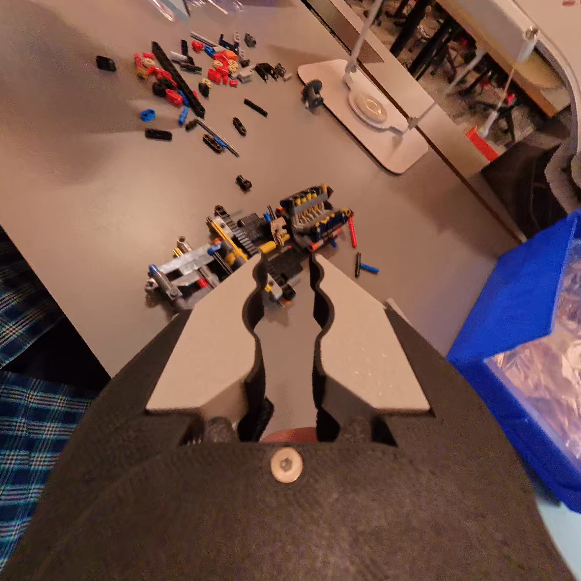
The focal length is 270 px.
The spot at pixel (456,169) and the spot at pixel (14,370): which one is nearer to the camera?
the spot at pixel (14,370)

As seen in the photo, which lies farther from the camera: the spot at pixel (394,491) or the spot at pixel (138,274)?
the spot at pixel (138,274)

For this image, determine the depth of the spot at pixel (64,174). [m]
approximately 0.198 m

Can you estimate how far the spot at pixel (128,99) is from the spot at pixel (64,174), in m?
approximately 0.109 m

